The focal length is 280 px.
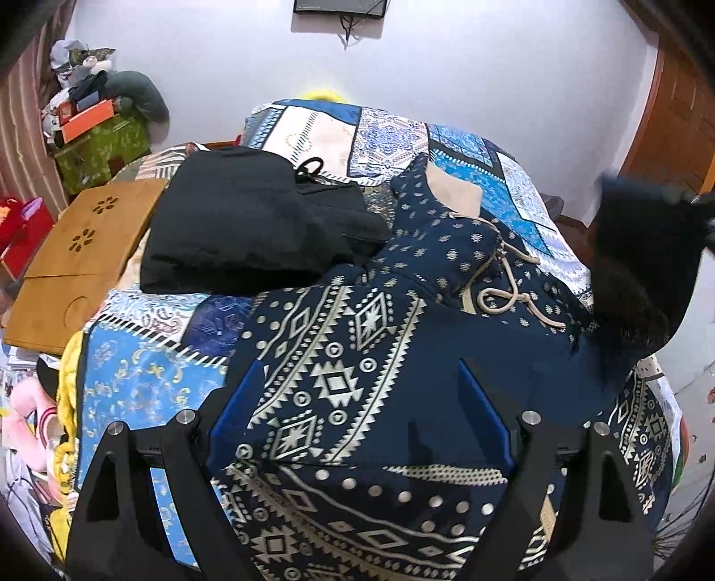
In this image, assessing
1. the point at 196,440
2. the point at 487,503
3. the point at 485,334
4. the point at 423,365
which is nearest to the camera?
the point at 196,440

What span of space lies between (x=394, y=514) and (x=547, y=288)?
33.1 centimetres

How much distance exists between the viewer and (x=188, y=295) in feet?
0.805

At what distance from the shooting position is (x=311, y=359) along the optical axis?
0.205 metres

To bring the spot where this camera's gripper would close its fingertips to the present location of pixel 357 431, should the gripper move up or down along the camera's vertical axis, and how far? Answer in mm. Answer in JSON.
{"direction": "down", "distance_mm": 66}

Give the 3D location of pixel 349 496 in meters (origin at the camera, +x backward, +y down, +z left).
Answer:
(-0.144, 0.137, 0.006)

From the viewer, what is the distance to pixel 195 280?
0.242m

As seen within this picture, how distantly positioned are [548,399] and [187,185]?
469 mm

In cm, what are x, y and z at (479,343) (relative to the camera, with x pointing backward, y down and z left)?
(-23.3, 5.0, -11.2)

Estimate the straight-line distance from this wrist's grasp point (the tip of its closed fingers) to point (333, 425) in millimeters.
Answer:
81

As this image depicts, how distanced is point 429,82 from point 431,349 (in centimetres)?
139.0

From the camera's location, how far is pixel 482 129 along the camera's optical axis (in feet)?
4.057

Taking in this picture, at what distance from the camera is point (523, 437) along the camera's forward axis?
0.062 meters

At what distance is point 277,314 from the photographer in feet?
0.768

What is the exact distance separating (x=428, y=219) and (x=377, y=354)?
166mm

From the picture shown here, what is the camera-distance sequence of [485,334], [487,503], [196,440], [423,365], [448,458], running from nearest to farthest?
1. [196,440]
2. [487,503]
3. [448,458]
4. [423,365]
5. [485,334]

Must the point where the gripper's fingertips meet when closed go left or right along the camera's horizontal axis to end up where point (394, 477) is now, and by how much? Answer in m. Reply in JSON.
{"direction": "right", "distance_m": 0.025}

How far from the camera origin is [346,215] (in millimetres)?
290

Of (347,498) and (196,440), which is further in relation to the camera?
(347,498)

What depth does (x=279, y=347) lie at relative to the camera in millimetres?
217

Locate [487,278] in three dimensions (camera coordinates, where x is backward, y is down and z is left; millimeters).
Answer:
(-294, -11, -150)

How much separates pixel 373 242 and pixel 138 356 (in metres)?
0.258

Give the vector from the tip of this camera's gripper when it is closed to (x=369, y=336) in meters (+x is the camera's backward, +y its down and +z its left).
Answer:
(-0.084, 0.003, -0.009)

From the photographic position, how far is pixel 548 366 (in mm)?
229

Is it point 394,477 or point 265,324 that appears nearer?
point 394,477

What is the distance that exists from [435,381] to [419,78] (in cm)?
140.3

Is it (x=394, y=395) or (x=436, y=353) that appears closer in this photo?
(x=394, y=395)
